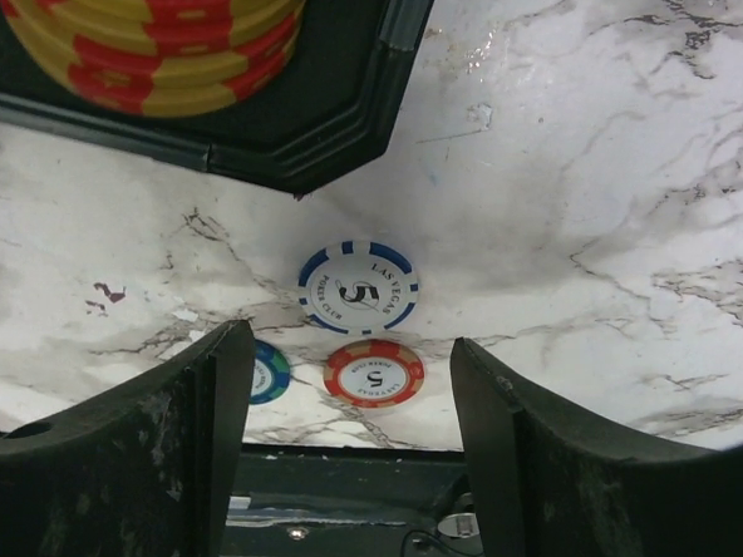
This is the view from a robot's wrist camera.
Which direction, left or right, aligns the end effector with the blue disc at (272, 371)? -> I'm going with left.
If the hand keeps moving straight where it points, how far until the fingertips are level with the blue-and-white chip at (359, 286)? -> Looks like 24 millimetres.
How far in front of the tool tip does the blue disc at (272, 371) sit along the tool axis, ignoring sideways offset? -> 17 millimetres in the pointing direction.
